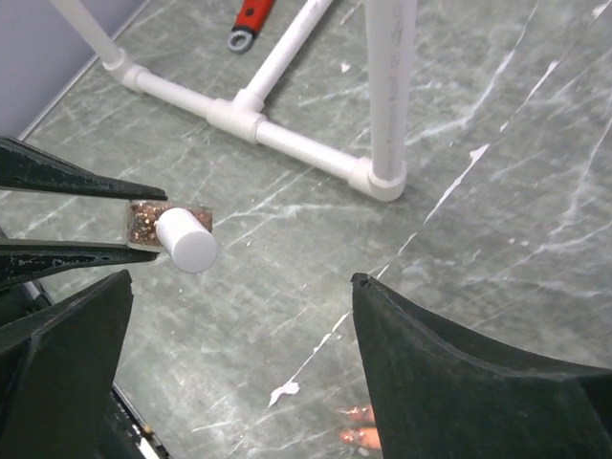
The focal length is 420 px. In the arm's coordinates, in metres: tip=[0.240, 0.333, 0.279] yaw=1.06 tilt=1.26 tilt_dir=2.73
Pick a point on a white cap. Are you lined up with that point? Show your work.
White cap: at (188, 241)
Spot straight below the gripper: (337, 348)
Gap right in the picture ~ -0.009 m
Gap up in the picture ~ 0.009 m
Picture right, in the arm's axes = (cos(yaw), sin(yaw)) = (cos(1.06), sin(1.06)) = (0.489, 0.872)
Picture up, in the arm's axes = (-sin(yaw), cos(yaw)) = (-0.872, 0.489)
Move = gap right * picture right + gap up * picture up = -0.009 * (0.489, 0.872) + 0.009 * (-0.872, 0.489) = (-0.012, -0.003) m
New position = tip + move = (0.240, 0.333) + (-0.012, -0.003) = (0.228, 0.330) m
Length of the move = sqrt((-0.012)**2 + (-0.003)**2) = 0.012 m
Lined up (within 0.02 m)? 0.012 < 0.02, so yes
